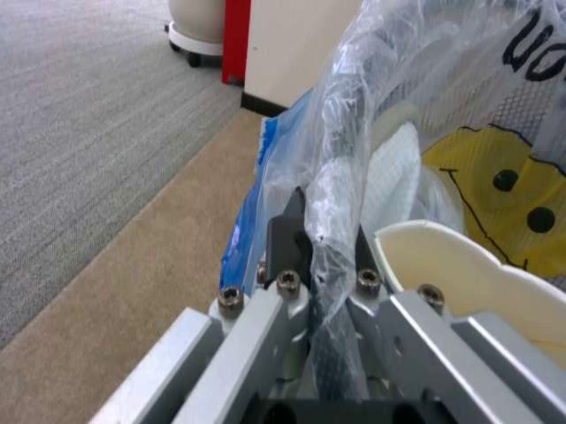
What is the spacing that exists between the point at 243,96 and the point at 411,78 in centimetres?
101.1

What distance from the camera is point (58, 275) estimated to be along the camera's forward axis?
1.663 ft

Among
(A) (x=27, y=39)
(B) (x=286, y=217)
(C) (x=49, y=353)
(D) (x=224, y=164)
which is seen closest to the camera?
(B) (x=286, y=217)

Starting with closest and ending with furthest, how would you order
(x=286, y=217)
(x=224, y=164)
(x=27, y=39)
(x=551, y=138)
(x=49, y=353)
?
(x=286, y=217) → (x=551, y=138) → (x=49, y=353) → (x=224, y=164) → (x=27, y=39)

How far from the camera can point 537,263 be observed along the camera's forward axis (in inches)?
7.37

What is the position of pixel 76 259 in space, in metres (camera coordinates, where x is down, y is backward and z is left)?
(0.067, -0.535, 0.393)

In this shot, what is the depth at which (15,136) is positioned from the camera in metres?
0.741

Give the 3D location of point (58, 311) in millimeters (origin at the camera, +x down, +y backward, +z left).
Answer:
(123, -466, 374)

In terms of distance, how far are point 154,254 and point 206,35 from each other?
956 millimetres

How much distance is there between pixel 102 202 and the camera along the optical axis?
2.115 ft

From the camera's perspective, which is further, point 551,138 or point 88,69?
point 88,69

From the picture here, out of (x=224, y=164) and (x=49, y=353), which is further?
(x=224, y=164)

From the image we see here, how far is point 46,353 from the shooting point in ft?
1.382

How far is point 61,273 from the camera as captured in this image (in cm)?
51.1

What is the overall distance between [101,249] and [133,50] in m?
1.025

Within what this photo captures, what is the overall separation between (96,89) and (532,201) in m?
1.196

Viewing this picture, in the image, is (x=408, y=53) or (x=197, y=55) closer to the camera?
(x=408, y=53)

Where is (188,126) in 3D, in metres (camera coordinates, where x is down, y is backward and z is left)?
(-0.216, -0.943, 0.315)

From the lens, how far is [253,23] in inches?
38.20

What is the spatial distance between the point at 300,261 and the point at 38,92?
1172 mm

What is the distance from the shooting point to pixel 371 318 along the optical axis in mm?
88

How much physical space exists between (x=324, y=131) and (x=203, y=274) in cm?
50.0

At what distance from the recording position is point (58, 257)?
0.532 meters
